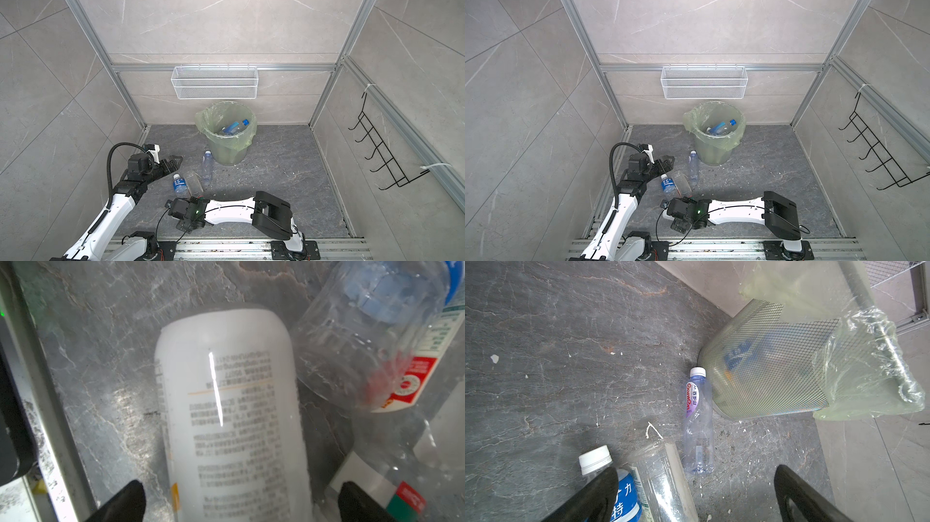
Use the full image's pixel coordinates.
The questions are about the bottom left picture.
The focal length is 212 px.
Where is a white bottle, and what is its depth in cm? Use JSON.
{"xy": [232, 409], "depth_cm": 7.5}
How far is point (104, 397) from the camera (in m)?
0.13
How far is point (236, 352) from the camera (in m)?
0.08
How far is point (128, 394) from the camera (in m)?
0.13
